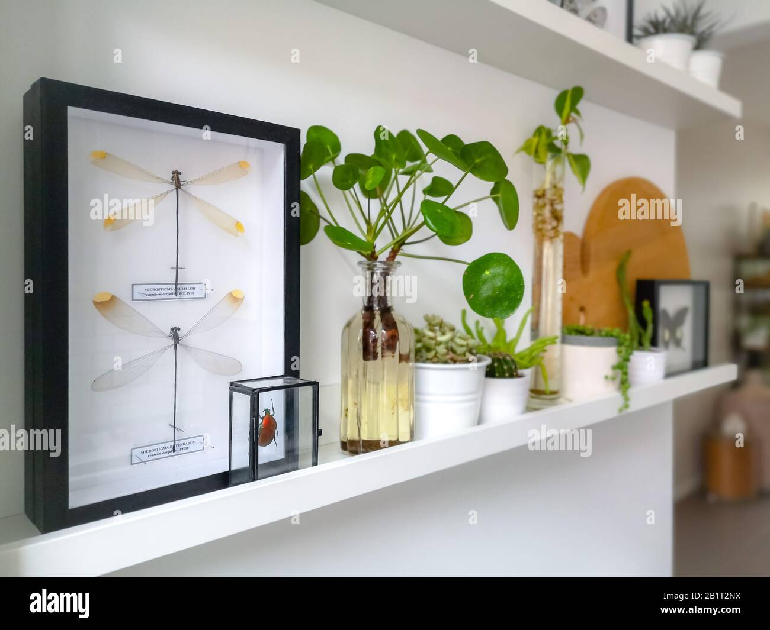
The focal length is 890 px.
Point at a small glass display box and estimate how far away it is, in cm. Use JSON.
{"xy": [272, 427], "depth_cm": 83.6}
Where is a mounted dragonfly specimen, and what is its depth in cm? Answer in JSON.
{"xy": [177, 340], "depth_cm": 82.0}
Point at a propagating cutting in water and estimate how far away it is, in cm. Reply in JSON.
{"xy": [410, 216], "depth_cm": 99.2}
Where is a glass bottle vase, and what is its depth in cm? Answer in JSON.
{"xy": [548, 275], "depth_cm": 121.5}
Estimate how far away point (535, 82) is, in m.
1.255
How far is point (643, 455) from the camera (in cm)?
152.8
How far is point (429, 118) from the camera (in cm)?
109.8
